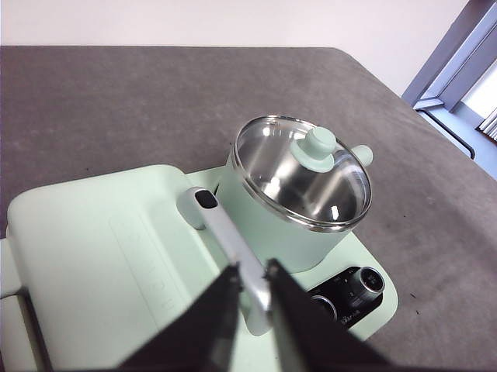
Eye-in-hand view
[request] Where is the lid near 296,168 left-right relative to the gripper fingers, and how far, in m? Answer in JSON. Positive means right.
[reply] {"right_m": 0.04}
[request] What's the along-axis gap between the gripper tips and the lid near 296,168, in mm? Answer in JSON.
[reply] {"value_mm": 233}
